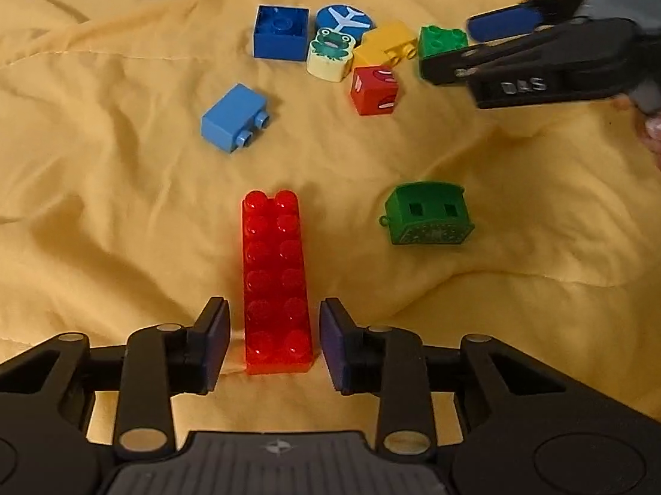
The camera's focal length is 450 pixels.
Which one is closer up, the green square brick at [439, 40] or the long red brick at [275, 286]?
the long red brick
Roughly how far is the yellow cloth at [35, 142] from the long red brick at [275, 286] in the actual scene (inches)?
around 6.0 inches
For my lab report, what is the width of the long red brick at [275, 286] (inches)?
around 0.9 inches
Give me the depth of the yellow cloth at [35, 142]. Measure in inches.
around 8.3 inches
